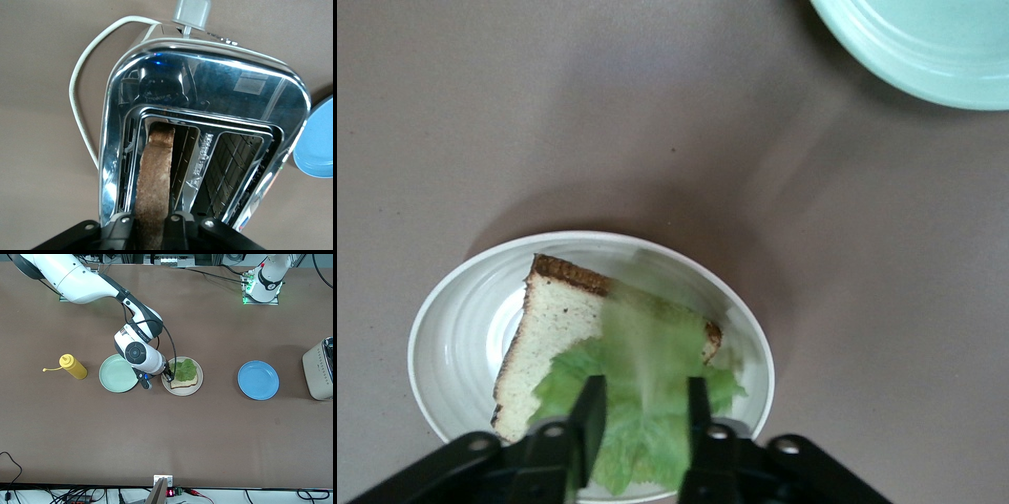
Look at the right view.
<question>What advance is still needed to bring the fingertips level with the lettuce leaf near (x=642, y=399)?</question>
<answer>1.7 cm.</answer>
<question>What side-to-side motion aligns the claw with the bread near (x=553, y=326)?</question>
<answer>Left by 5.3 cm.</answer>
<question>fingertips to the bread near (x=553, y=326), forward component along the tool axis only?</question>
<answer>5.1 cm.</answer>
